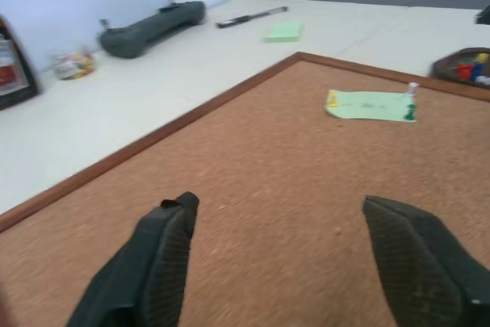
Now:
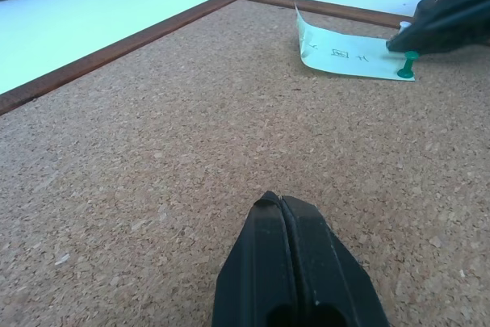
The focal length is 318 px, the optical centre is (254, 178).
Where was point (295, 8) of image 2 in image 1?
[340, 69]
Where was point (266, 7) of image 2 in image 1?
[321, 68]
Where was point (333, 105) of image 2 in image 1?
[362, 136]
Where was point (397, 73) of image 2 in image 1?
[404, 117]
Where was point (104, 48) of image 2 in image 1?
[216, 97]
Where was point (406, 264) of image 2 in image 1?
hidden
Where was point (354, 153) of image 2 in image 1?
[371, 162]
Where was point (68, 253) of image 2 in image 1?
[223, 204]
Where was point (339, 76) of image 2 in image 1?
[367, 118]
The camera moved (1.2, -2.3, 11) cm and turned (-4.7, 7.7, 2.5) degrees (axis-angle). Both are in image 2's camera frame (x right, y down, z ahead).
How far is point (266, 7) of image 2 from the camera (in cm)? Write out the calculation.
Match in image 1: (321, 68)
Lens distortion: small
Without the rotation = (321, 68) rotated by (4.7, -7.7, -2.5) degrees = (273, 38)
Disparity in y = 38 − 7 = 31 px
Pixels from centre = 38 − 178 = -140 px
Depth = (focal length × move down − pixels from centre × move ahead) ÷ disparity = (318 × (-2.3) − (-140) × 11) ÷ 31 = (-731.4 − (-1540)) ÷ 31 = 808.6 ÷ 31 = 26.1 cm
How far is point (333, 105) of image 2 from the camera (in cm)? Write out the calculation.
Match in image 1: (362, 136)
Lens distortion: small
Without the rotation = (362, 136) rotated by (4.7, -7.7, -2.5) degrees = (315, 107)
Disparity in x = 315 − 333 = -18 px
Pixels from centre = 315 − 254 = 61 px
Depth = (focal length × move right − pixels from centre × move ahead) ÷ disparity = (318 × 1.2 − 61 × 11) ÷ (-18) = (381.6 − 671) ÷ (-18) = -289.4 ÷ (-18) = 16.1 cm
